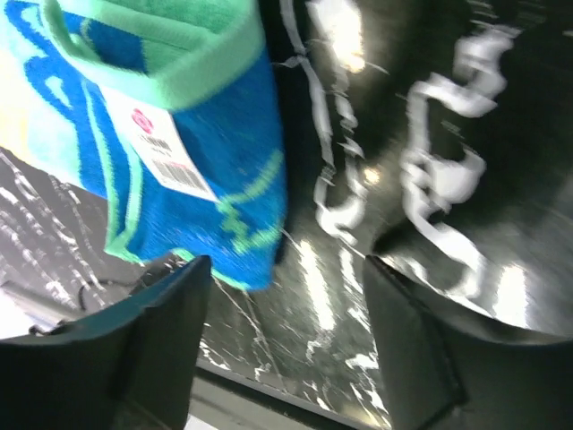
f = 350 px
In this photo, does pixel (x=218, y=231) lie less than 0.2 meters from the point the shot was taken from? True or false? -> True
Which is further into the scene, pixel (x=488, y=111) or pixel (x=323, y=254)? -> Pixel (x=323, y=254)
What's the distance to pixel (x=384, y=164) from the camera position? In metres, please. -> 0.125 meters
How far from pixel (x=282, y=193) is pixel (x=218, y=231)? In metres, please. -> 0.038 meters
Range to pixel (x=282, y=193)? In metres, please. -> 0.142 meters
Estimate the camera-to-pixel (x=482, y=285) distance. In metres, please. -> 0.135 meters
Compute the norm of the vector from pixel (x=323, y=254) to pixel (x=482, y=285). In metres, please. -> 0.068 meters
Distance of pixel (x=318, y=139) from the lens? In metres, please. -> 0.133 meters
